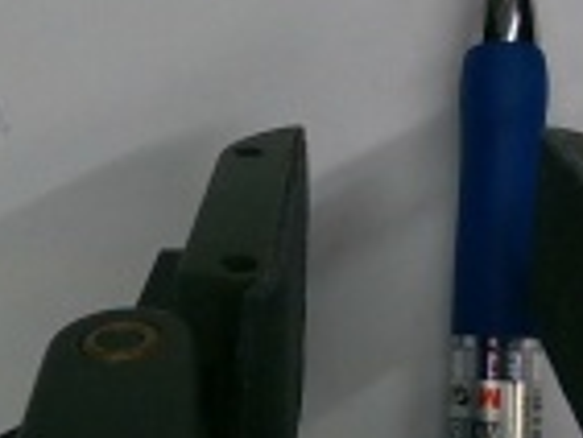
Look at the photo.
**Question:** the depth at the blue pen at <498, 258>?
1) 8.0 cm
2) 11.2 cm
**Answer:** 2

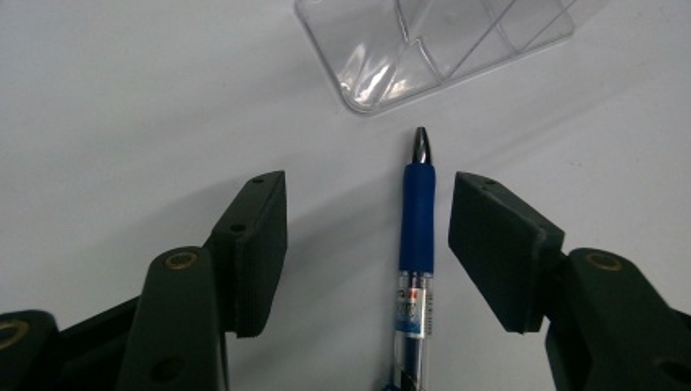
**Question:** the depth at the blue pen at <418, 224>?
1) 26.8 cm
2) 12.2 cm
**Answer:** 2

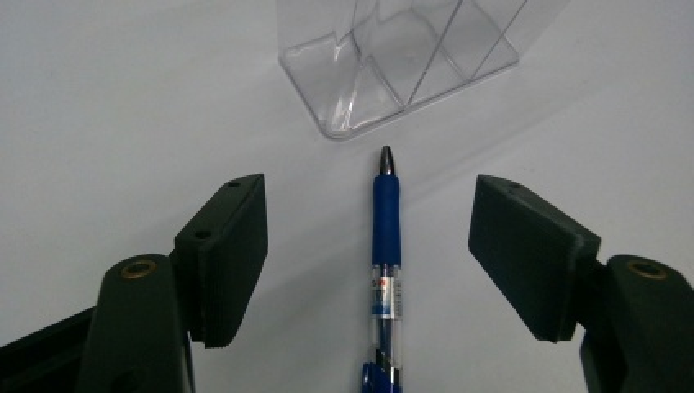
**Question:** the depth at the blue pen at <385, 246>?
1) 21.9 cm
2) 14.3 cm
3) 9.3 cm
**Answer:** 2

